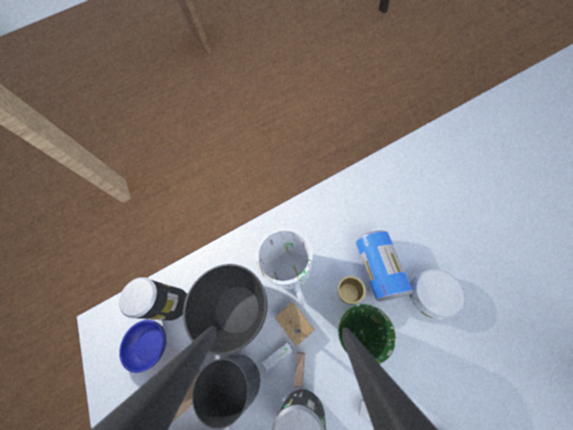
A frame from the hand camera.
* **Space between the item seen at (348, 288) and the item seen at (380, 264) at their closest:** 0.016 m
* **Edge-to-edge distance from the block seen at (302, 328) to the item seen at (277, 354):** 0.008 m
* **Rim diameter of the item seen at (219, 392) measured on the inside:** 0.085 m
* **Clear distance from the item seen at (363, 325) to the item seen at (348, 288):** 0.009 m
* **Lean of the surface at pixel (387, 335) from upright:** 5 degrees
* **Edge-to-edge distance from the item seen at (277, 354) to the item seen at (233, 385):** 0.013 m
